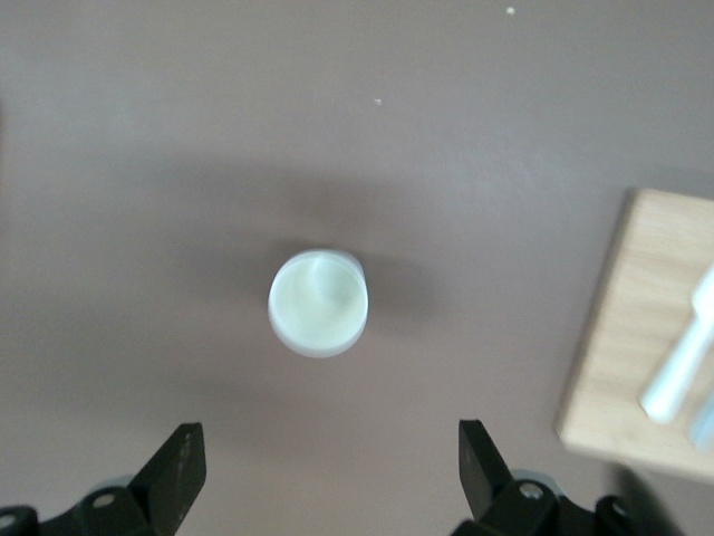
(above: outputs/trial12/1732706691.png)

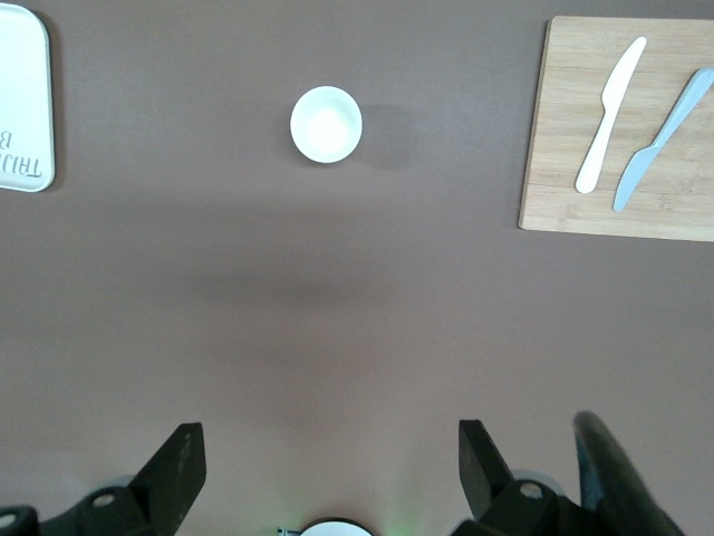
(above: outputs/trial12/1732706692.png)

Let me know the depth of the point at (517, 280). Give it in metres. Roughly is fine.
About 0.56 meters.
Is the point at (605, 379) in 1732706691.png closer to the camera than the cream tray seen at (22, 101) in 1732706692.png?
Yes.
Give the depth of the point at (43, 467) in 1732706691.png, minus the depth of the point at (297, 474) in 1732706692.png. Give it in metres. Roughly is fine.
-0.18 meters.
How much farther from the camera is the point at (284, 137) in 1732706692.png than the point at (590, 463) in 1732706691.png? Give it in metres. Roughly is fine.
0.12 meters.
